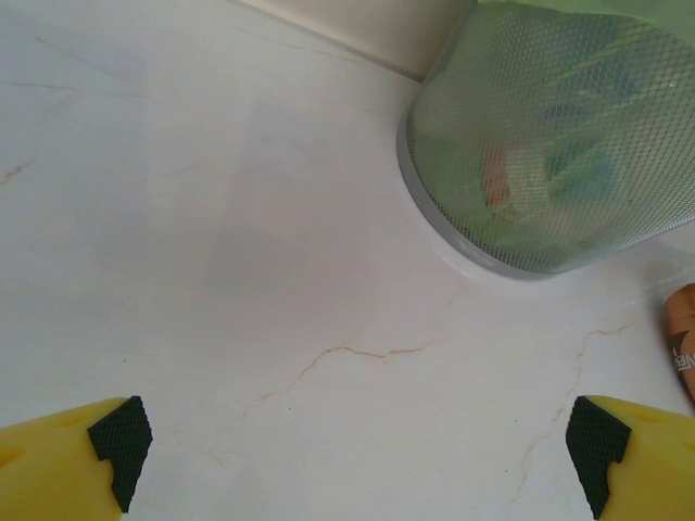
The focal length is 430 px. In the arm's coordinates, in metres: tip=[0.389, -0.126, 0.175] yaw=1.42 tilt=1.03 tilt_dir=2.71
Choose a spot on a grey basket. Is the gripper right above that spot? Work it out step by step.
Grey basket: at (546, 138)
Going straight down, the gripper lands at: (230, 468)
Gap right in the image: about 0.141 m
Gap up in the image: about 0.170 m
Image right, in the arm's axes = (cos(yaw), sin(yaw)) = (cos(1.42), sin(1.42)) = (0.150, 0.989)
Image up, in the arm's axes = (-sin(yaw), cos(yaw)) = (-0.989, 0.150)
Move = gap right * image right + gap up * image up = 0.141 * (0.150, 0.989) + 0.170 * (-0.989, 0.150) = (-0.147, 0.165) m
New position = tip + move = (0.389, -0.126) + (-0.147, 0.165) = (0.242, 0.039) m
Distance to move = sqrt((-0.147)^2 + 0.165^2) = 0.221 m
Lined up (within 0.02 m)? 0.221 >= 0.02, so no
